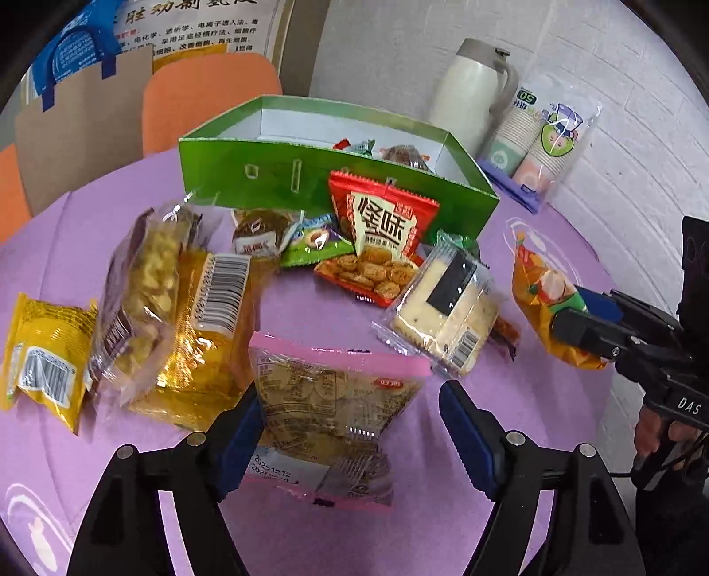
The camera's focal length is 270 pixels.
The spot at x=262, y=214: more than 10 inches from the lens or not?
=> No
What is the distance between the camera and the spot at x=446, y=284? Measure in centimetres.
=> 16.4 centimetres
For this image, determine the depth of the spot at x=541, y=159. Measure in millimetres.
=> 326 millimetres
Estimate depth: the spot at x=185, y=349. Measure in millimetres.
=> 96 millimetres
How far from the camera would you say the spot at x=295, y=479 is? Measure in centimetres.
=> 11.2 centimetres
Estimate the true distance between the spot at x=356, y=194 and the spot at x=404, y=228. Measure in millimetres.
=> 43 millimetres
